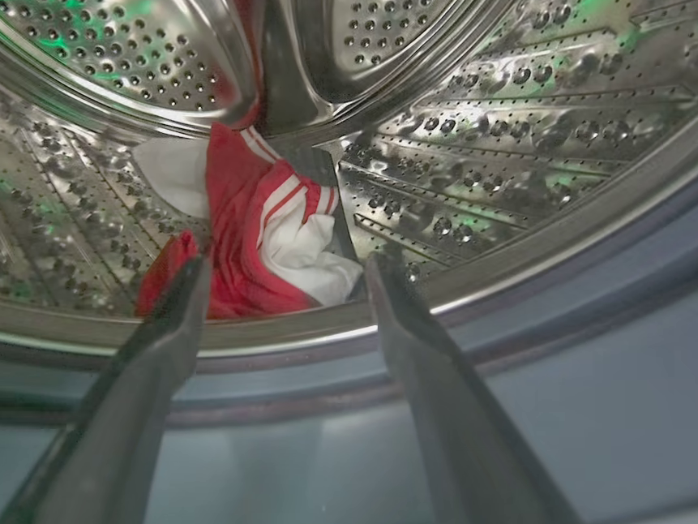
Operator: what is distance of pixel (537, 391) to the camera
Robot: About 0.150 meters
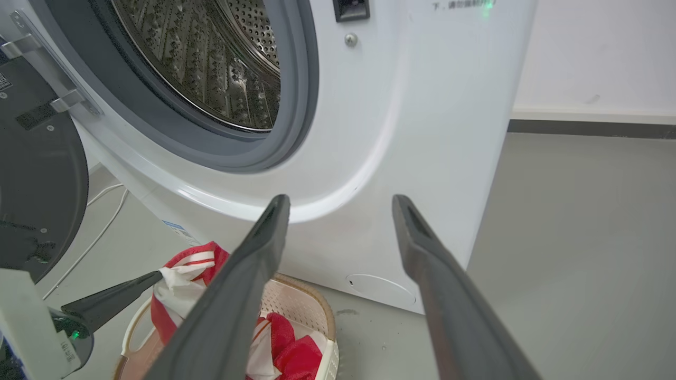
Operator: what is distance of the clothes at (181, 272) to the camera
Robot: About 0.283 meters
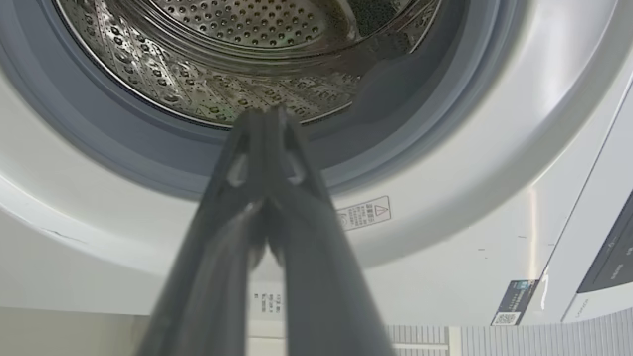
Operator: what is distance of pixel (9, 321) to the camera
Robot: About 0.890 meters
